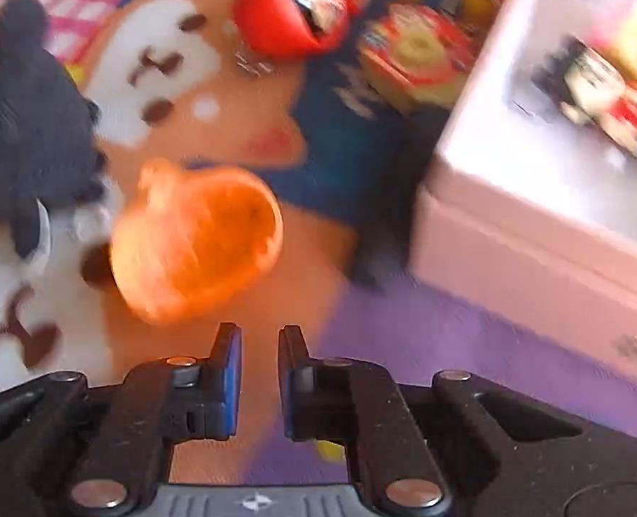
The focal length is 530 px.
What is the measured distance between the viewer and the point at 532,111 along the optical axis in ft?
0.687

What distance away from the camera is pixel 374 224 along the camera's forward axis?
201 millimetres

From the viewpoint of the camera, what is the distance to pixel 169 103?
241mm

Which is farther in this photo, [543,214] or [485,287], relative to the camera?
[485,287]

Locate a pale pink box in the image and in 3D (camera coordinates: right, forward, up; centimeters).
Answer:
[607,243], at (7.2, 11.9, 0.2)

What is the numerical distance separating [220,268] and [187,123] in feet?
0.298

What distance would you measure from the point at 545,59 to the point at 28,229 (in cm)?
24.4

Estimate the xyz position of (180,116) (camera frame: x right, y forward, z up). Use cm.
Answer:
(-6.4, 23.5, 6.5)

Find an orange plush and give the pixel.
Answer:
[195,245]

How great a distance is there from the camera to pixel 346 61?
240mm

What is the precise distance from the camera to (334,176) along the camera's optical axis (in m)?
0.212

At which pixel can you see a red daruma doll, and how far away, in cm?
[299,3], 20.6 cm

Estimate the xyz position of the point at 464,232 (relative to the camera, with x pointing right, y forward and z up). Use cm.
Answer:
(4.2, 14.9, 0.7)

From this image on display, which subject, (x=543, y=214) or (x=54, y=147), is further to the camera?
(x=54, y=147)

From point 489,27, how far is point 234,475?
0.710 ft

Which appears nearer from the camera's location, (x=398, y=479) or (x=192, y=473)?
(x=398, y=479)

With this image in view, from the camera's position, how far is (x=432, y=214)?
15.1 centimetres

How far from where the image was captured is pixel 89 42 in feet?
0.886

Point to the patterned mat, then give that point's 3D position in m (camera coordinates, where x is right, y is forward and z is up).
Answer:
[429, 321], at (0.039, 0.183, -0.022)

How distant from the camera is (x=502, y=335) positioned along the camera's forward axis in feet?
0.584

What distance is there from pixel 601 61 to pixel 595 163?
0.042 meters
